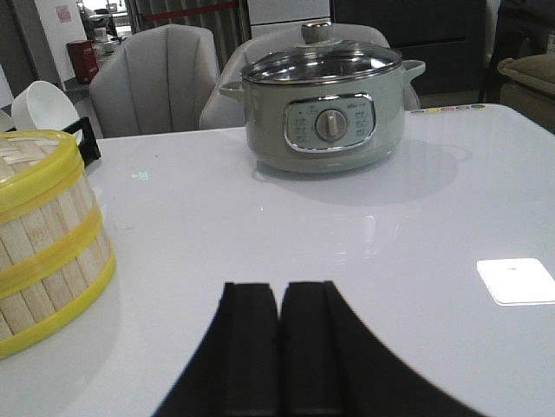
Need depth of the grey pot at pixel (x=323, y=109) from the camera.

~54.2 cm

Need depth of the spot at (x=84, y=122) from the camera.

~75.9 cm

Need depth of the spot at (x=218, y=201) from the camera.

~58.4 cm

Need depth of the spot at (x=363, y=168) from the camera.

~62.4 cm

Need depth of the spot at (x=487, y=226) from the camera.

~45.4 cm

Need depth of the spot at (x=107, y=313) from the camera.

~39.9 cm

